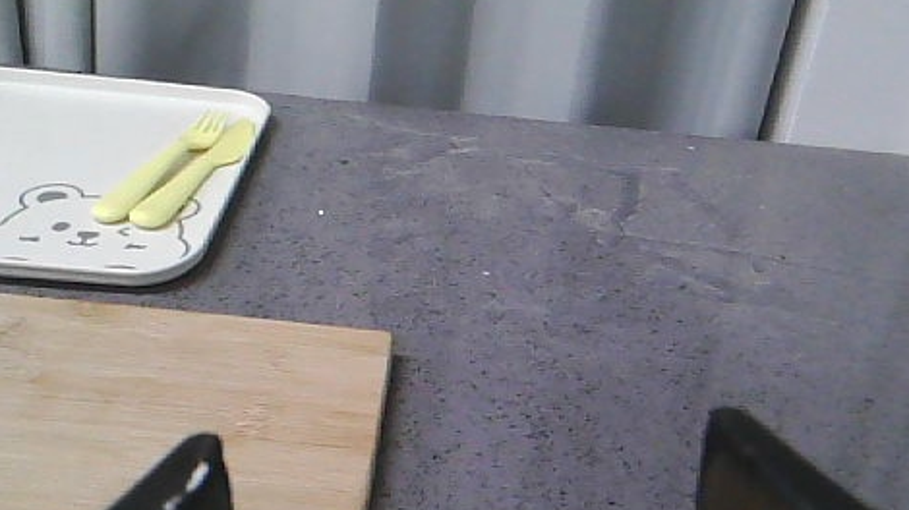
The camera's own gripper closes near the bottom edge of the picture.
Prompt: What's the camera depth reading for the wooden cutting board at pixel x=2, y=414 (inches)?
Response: Roughly 15.3 inches

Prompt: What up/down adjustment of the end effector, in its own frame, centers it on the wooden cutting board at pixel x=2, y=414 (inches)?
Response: 5.3 inches down

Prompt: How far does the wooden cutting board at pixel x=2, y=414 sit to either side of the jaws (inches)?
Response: 7.4 inches left

